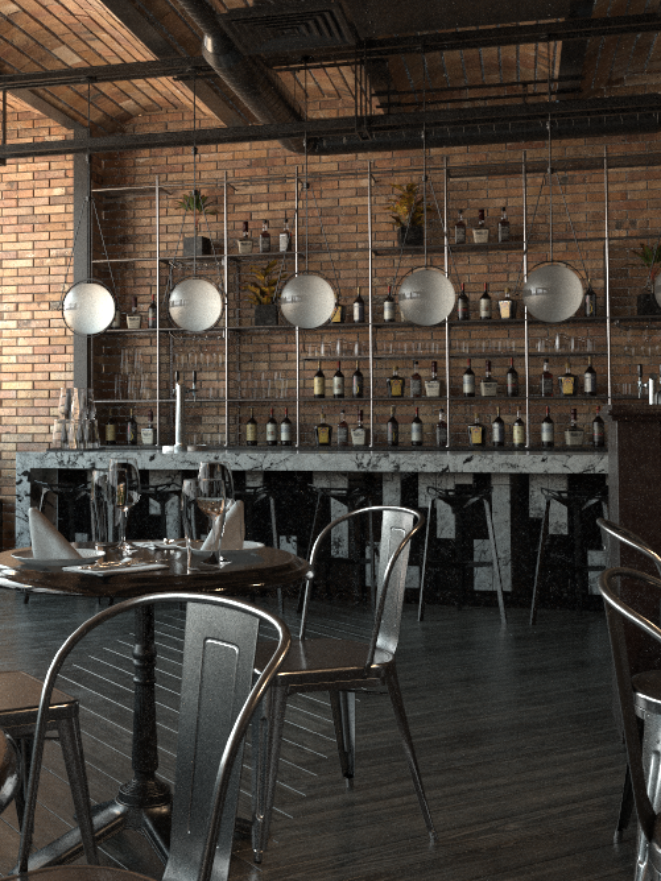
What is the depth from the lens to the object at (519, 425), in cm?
868.5
